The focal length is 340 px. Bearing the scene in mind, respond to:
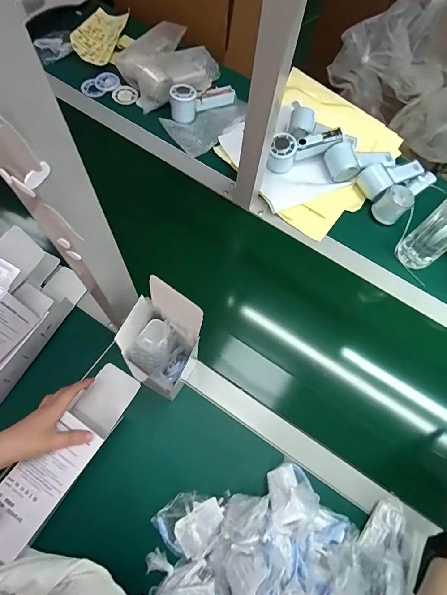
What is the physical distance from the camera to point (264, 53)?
408 mm

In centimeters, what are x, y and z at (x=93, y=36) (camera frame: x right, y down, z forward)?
(-32.1, -64.5, 83.1)

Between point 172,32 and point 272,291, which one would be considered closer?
point 172,32

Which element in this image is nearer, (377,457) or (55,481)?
(55,481)

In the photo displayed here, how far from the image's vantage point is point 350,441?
2.348ft

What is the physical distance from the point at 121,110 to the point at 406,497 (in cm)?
96.7

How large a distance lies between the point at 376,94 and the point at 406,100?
146 millimetres

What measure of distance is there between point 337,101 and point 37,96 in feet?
2.373

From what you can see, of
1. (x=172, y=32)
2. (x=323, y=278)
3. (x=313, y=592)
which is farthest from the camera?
(x=323, y=278)

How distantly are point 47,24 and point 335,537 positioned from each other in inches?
49.53

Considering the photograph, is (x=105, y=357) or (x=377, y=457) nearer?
(x=105, y=357)

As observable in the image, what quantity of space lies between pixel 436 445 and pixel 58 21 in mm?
1300

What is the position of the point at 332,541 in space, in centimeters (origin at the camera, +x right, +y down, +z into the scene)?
(14.6, 32.8, 45.2)

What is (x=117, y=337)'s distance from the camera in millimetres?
372

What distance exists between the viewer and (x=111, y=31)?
0.839 metres

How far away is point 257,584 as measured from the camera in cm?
39.3

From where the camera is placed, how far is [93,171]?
1.761 feet

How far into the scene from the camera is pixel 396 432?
64.9cm

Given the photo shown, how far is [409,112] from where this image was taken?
4.384ft

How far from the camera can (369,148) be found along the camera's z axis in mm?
730

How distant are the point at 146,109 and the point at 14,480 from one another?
2.398ft

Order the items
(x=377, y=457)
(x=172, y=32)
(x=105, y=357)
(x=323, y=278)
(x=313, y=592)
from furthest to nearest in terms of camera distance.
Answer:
(x=323, y=278) → (x=172, y=32) → (x=377, y=457) → (x=105, y=357) → (x=313, y=592)

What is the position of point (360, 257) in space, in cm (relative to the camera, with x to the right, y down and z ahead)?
(28.8, -8.3, 70.6)
